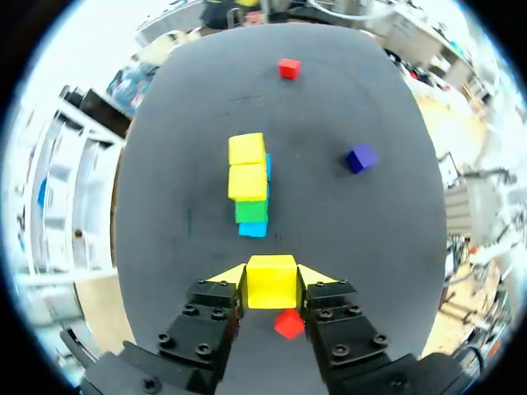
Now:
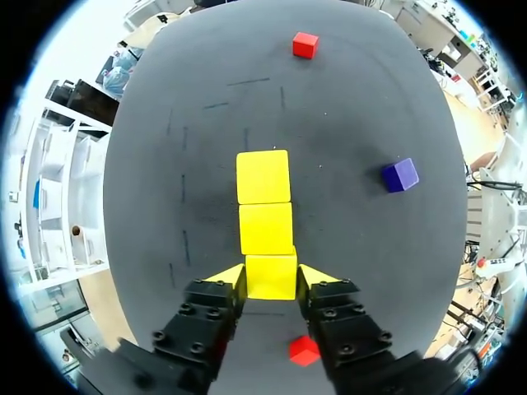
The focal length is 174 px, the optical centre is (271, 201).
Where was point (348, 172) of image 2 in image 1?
[319, 160]
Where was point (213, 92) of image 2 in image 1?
[219, 105]
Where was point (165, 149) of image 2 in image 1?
[180, 146]
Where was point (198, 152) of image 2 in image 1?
[206, 148]
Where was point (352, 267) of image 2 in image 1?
[327, 236]
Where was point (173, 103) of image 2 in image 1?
[187, 112]
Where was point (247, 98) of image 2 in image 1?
[244, 110]
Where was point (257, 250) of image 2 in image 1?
[242, 188]
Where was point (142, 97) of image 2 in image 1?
[160, 106]
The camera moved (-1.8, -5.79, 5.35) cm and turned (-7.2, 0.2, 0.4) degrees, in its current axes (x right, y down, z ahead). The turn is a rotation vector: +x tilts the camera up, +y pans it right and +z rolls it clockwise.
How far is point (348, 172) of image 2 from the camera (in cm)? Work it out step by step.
Same point in image 1: (319, 160)
Lens distortion: too large to triangulate
Depth ≈ 17.9 cm
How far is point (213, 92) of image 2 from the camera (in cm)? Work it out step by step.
Same point in image 1: (219, 105)
Lens distortion: too large to triangulate
Depth ≈ 19.9 cm
